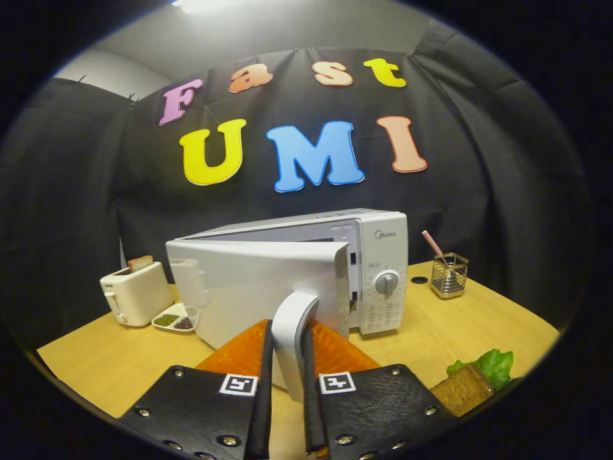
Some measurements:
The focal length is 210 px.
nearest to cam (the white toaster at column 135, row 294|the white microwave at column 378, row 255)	the white microwave
